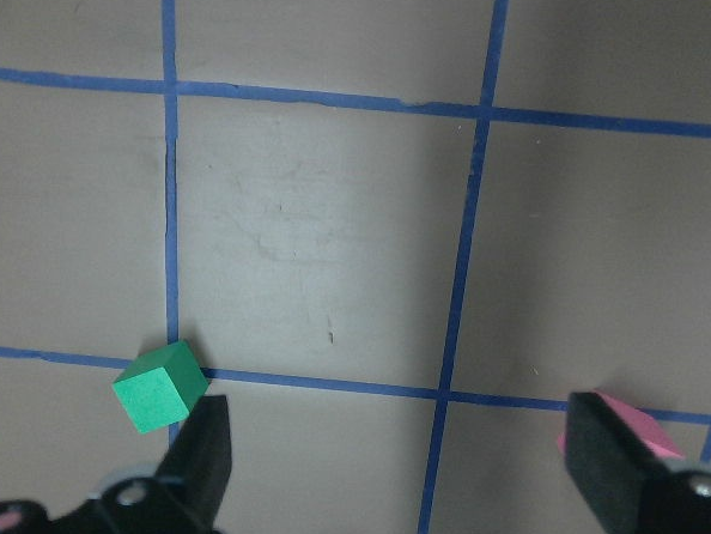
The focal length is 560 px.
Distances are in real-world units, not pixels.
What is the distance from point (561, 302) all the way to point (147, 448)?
394 mm

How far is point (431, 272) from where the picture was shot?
0.460m

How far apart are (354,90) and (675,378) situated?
1.188ft

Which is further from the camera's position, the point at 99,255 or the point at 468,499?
the point at 468,499

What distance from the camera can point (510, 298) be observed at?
18.23 inches

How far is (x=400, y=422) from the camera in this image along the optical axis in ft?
1.644

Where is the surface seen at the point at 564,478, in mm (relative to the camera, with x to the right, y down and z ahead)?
(191, 193, 510)

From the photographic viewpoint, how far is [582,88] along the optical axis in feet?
1.358

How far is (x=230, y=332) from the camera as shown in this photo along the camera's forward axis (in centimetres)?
48.3

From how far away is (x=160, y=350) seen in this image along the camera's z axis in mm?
480

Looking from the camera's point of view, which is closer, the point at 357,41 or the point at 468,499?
the point at 357,41

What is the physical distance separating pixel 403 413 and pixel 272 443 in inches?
4.89

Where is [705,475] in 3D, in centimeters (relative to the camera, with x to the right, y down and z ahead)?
(6.3, 3.7, 10.0)

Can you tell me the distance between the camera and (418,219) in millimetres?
448

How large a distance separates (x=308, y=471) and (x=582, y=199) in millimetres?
339

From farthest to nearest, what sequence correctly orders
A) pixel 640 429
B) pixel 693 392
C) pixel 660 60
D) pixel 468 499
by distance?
pixel 468 499, pixel 693 392, pixel 640 429, pixel 660 60

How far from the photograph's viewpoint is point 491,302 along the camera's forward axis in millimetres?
465

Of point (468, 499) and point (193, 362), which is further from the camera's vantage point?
point (468, 499)

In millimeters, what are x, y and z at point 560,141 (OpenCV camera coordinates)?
(156, -95, 426)

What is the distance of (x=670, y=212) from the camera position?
43.7 cm

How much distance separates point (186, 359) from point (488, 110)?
1.037ft

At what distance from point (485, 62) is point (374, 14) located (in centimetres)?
8.9

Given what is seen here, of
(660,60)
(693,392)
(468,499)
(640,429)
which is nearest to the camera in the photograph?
(660,60)
